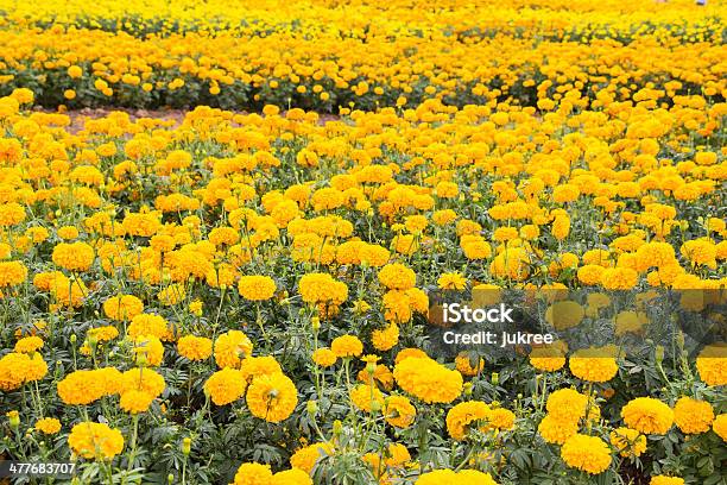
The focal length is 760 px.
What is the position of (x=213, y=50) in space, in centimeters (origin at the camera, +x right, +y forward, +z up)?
(-217, 1103, 277)

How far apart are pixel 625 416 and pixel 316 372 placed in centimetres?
105

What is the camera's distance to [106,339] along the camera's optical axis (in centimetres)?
308

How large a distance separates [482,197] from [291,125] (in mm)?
2097

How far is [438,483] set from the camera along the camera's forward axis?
1.88 metres

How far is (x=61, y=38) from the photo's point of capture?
406 inches

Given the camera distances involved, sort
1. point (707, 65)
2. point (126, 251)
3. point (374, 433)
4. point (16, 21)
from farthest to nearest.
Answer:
point (16, 21) → point (707, 65) → point (126, 251) → point (374, 433)

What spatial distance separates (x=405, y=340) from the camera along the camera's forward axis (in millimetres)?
3467

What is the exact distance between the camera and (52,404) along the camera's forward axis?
2984mm

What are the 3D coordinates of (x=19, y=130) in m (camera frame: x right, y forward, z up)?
(-2.47, 5.48, 0.81)

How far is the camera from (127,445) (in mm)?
2596

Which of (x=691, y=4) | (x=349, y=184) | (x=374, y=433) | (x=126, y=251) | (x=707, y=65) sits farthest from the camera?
(x=691, y=4)

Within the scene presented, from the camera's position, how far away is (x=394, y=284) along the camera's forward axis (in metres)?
3.22

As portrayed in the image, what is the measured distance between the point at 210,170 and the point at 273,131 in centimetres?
84

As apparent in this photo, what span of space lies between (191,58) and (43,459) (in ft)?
29.2

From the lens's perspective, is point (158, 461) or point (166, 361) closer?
point (158, 461)

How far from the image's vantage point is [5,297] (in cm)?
348

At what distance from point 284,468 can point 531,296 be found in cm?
141

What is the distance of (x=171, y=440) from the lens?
2.64 m

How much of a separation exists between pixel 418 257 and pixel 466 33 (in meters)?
11.0

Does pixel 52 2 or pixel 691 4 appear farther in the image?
pixel 691 4

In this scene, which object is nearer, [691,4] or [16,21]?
[16,21]

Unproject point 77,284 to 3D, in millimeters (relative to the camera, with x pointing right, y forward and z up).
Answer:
(-1335, 3564, -197)
